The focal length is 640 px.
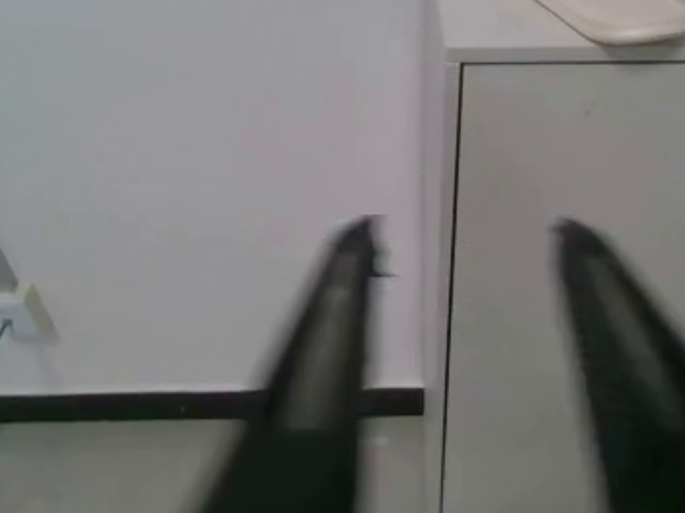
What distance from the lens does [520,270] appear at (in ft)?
1.442

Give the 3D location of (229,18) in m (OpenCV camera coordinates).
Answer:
(-0.102, -0.216, 0.594)

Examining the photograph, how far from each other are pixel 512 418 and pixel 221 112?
0.406 meters

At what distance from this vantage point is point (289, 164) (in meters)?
0.681

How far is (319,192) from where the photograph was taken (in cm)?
69.9

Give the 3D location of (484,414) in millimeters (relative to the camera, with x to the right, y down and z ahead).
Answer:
(126, 140, 555)

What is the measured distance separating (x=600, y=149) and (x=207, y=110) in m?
0.406

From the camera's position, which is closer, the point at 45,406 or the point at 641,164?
the point at 641,164

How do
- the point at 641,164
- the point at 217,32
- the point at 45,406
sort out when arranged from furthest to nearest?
the point at 45,406, the point at 217,32, the point at 641,164

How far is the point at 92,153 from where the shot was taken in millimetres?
686

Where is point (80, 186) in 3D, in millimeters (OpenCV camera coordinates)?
(-276, -75, 712)

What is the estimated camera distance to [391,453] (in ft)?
2.948

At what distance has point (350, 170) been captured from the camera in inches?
26.83

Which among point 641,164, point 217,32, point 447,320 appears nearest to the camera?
point 641,164

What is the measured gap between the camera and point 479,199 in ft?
1.317

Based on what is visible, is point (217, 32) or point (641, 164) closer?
point (641, 164)

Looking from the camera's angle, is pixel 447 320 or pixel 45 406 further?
pixel 45 406

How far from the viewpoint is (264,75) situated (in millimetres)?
623

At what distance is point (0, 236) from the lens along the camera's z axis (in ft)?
2.486

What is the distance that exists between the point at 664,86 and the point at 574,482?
45.3 centimetres

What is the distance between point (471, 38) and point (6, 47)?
47.4cm

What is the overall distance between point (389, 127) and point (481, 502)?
0.409 m

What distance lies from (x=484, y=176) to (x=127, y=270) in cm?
52.2
